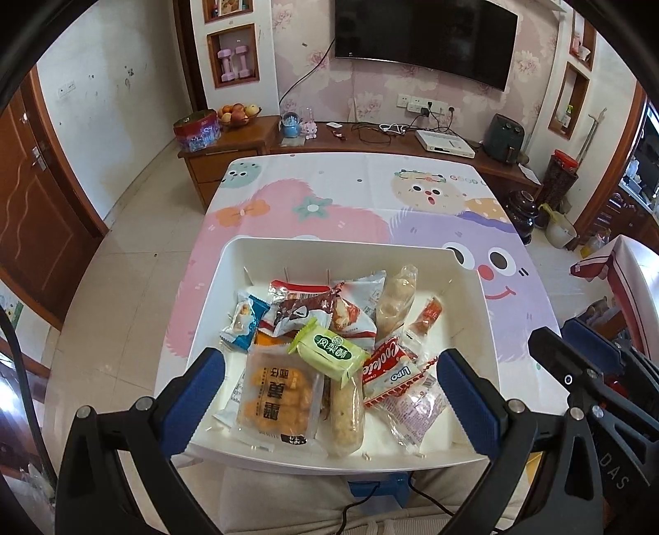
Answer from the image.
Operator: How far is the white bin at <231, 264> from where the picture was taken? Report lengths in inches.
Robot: 12.2 in
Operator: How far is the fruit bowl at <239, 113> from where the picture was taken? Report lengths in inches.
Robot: 42.6 in
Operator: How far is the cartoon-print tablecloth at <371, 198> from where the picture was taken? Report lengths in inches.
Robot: 19.0 in
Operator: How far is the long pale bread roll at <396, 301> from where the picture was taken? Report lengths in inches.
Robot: 11.4 in
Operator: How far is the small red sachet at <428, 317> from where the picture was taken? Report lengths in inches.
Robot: 12.4 in
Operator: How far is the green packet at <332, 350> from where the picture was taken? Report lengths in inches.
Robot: 8.9 in
